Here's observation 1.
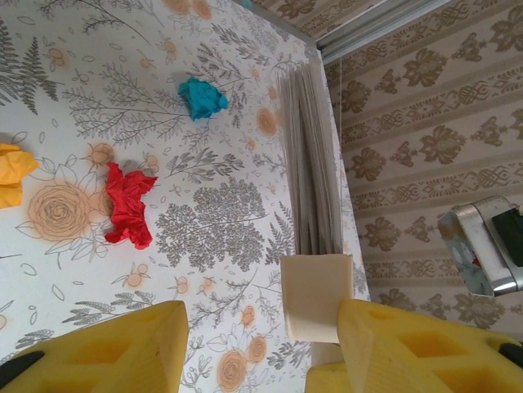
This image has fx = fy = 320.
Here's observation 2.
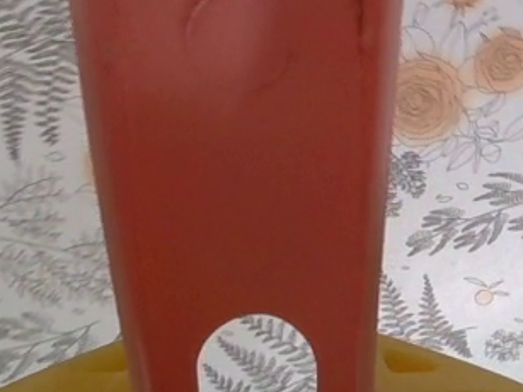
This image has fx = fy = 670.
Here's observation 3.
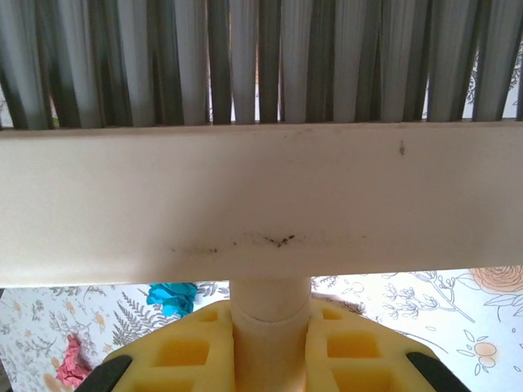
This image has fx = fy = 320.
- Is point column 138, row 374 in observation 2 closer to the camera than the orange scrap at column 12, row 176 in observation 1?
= yep
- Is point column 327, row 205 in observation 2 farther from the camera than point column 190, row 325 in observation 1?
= nope
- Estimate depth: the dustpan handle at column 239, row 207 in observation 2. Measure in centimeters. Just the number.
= 6.0
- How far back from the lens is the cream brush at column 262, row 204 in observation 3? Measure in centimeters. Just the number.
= 6.0
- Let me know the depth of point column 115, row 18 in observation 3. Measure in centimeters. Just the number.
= 6.0
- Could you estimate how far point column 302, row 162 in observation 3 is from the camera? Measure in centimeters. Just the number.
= 5.8
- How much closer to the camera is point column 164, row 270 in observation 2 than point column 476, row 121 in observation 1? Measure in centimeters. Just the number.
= 45.2
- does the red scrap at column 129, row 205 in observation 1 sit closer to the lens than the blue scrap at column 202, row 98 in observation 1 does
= yep
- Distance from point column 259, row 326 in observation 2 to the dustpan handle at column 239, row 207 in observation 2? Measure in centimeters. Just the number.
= 29.8
